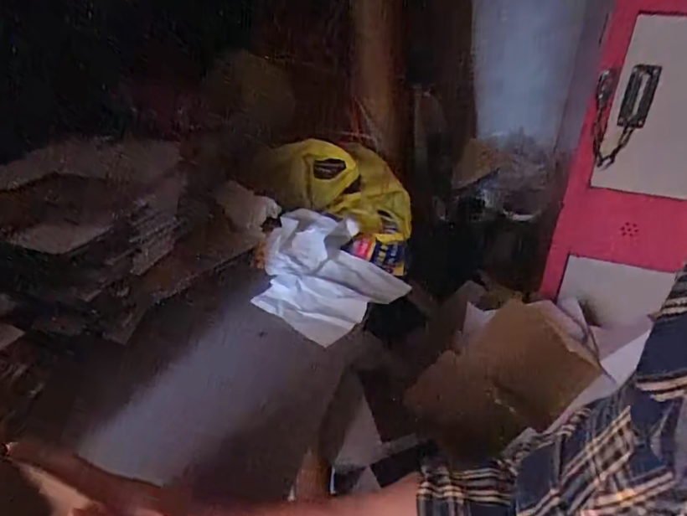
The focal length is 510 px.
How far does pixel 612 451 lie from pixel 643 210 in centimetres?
74.7

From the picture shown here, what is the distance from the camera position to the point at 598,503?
0.666ft

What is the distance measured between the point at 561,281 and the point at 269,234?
541 mm

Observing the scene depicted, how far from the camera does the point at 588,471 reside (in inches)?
9.78

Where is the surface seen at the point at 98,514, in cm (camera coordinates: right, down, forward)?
(-11.8, 12.4, 24.8)

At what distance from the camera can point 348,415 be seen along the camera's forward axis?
0.782m

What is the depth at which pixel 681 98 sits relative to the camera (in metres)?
0.816

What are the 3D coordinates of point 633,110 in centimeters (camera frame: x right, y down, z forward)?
(45.0, -22.9, 79.8)

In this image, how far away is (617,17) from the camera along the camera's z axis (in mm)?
730

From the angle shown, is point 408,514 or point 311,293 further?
point 311,293

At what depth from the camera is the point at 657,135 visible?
838mm

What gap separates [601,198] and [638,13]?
0.909ft

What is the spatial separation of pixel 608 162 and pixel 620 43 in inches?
7.01

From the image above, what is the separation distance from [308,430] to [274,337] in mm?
164

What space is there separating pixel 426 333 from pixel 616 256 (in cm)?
39.7

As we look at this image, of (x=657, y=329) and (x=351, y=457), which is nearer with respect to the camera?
(x=657, y=329)

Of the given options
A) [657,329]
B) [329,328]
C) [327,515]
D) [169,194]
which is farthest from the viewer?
[169,194]

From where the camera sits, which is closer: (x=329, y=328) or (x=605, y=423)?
(x=605, y=423)

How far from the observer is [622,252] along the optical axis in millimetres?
893

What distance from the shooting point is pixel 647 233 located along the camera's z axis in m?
0.870

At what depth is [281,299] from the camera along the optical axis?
2.078 feet

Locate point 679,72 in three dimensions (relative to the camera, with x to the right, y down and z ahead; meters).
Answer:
(0.514, -0.284, 0.789)

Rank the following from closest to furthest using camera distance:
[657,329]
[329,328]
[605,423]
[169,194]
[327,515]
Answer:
1. [657,329]
2. [605,423]
3. [327,515]
4. [329,328]
5. [169,194]
